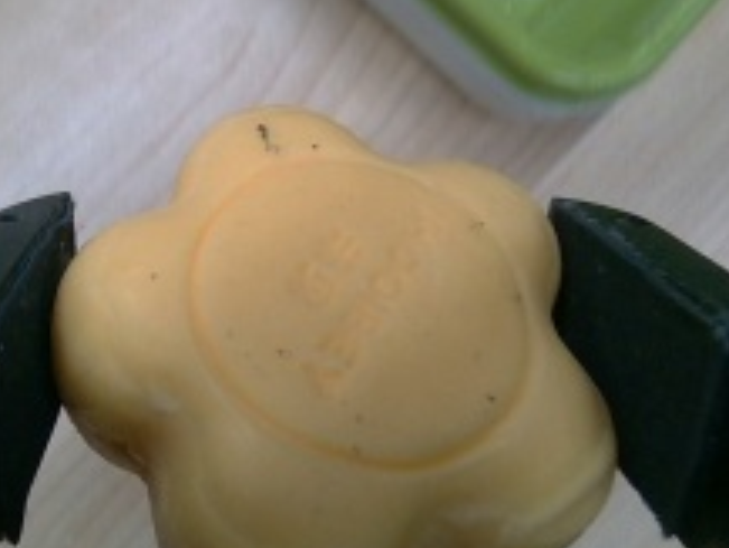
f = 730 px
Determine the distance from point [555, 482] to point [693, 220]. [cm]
14 centimeters

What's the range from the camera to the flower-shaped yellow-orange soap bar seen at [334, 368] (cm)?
7 centimeters

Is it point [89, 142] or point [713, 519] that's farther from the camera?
point [89, 142]

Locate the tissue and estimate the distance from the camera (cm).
I can't see the tissue here.

